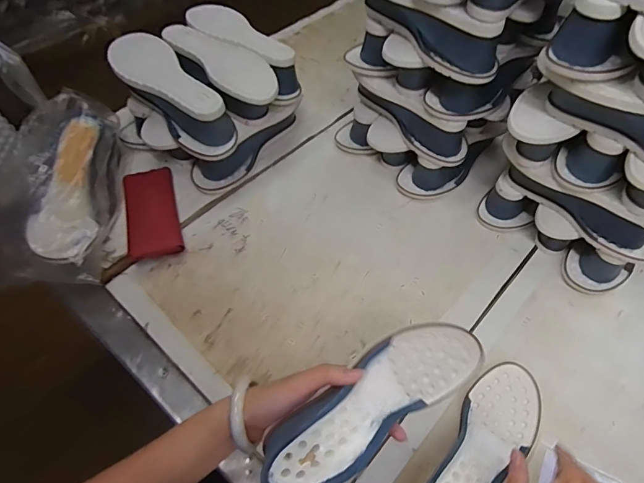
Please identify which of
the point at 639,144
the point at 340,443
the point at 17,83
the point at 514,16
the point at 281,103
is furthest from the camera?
the point at 281,103

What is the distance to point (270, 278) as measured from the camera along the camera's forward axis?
23.77 inches

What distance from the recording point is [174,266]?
62.6 cm

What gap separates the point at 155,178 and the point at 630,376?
0.77 meters

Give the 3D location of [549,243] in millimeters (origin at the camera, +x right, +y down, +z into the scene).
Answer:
(355, 3, 600)

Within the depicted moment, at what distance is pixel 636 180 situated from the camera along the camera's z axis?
17.55 inches

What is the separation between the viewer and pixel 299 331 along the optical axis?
1.817 feet

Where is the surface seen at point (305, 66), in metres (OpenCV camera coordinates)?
(-0.030, -0.369, 0.901)

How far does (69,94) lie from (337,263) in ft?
1.47

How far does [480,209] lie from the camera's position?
0.66 metres

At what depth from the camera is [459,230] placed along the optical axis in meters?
0.64

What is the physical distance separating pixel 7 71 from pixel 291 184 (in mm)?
378

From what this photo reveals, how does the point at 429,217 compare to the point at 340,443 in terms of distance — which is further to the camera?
the point at 429,217

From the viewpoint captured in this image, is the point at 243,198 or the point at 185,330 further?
the point at 243,198

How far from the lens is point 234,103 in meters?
0.63

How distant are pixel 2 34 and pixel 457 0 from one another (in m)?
2.41

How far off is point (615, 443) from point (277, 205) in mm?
581

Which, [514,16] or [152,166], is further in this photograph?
[152,166]

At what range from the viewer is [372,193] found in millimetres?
696

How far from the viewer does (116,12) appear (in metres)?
2.20

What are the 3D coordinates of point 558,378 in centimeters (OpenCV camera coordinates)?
(31.5, 18.2, 49.7)

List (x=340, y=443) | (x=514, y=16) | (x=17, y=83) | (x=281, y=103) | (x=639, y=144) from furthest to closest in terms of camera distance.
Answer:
(x=281, y=103) > (x=17, y=83) > (x=514, y=16) > (x=639, y=144) > (x=340, y=443)

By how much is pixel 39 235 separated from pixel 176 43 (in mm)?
354
